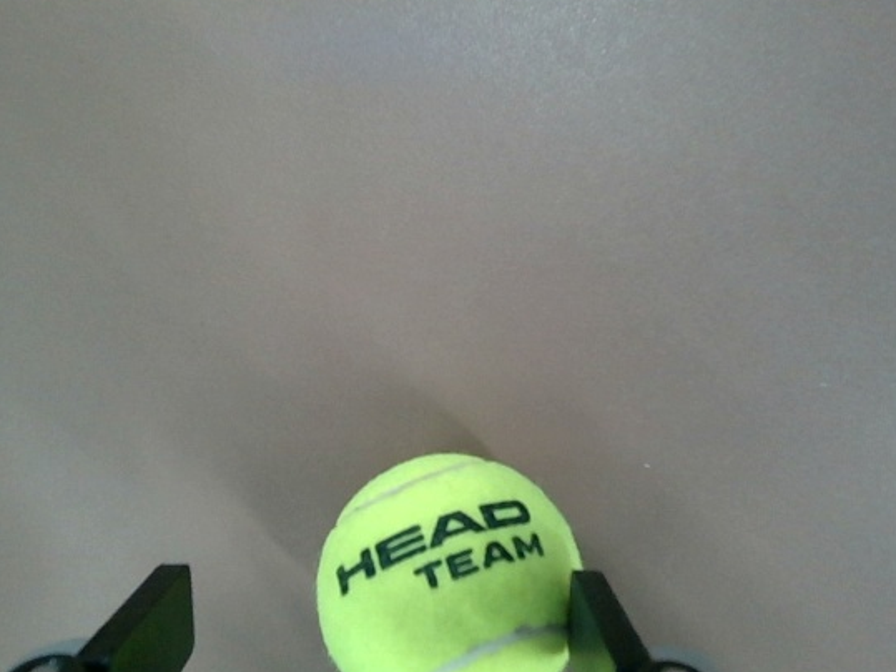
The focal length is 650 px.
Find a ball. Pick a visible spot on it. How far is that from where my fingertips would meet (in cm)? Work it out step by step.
Where the fingertips would meet: at (385, 584), depth ≈ 16.4 cm
Ball: at (448, 559), depth ≈ 13.9 cm
Forward = object depth − fingertip depth = 13.9 − 16.4 = -2.5 cm
Right of the fingertips ≈ 1.5 cm
Down from the fingertips ≈ -1.5 cm
Distance = √(forward² + right² + down²) = √((-2.5)² + 1.5² + (-1.5)²) = 3.3 cm
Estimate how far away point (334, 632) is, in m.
0.15
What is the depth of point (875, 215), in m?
0.17
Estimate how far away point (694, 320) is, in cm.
17.5
